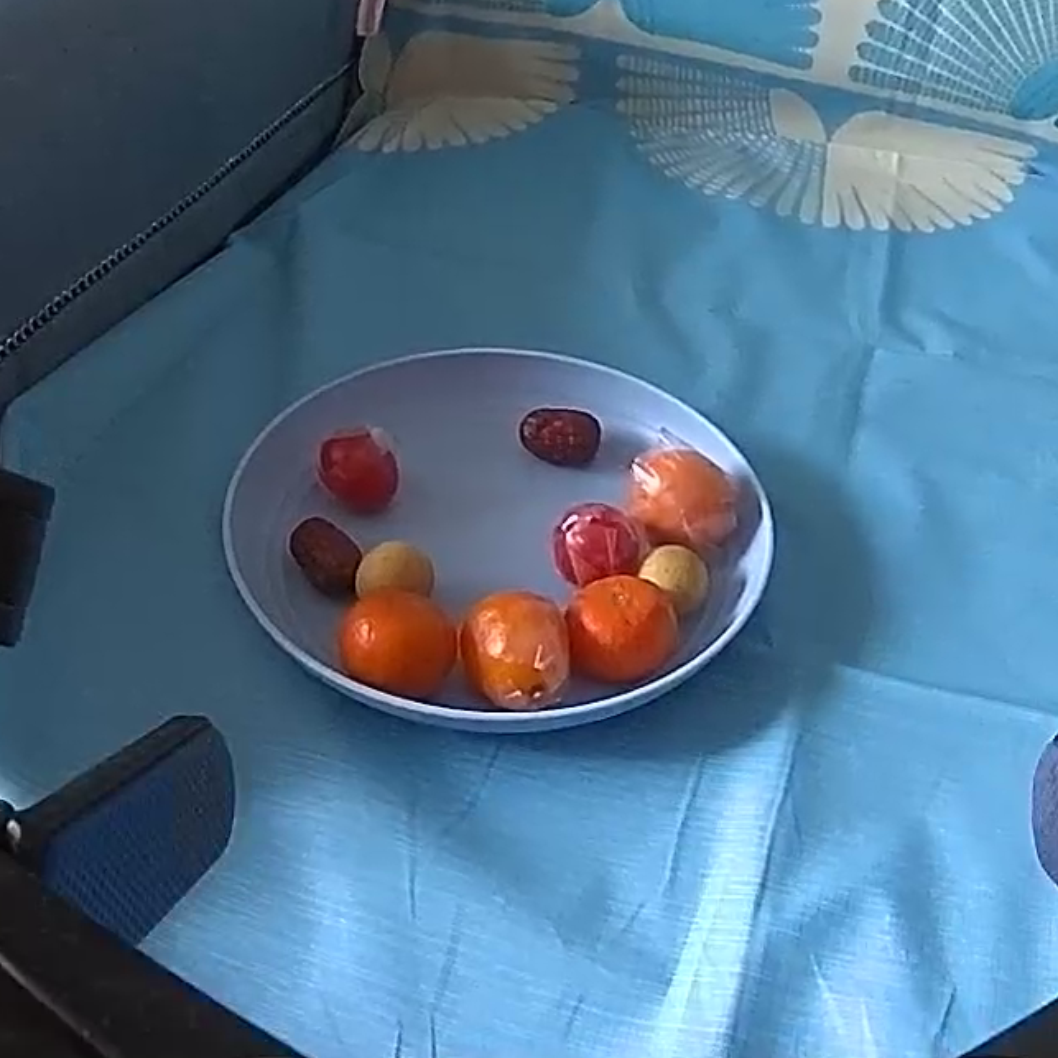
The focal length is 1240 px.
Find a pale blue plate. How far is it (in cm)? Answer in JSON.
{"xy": [477, 497], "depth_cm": 47.6}
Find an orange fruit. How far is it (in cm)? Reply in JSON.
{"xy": [624, 632], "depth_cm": 39.9}
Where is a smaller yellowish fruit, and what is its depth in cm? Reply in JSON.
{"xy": [395, 565], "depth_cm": 41.3}
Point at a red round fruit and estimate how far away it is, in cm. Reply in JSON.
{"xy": [596, 542], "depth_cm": 42.9}
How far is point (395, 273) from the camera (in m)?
0.606
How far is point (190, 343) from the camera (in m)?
0.544
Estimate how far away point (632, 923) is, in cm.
33.8
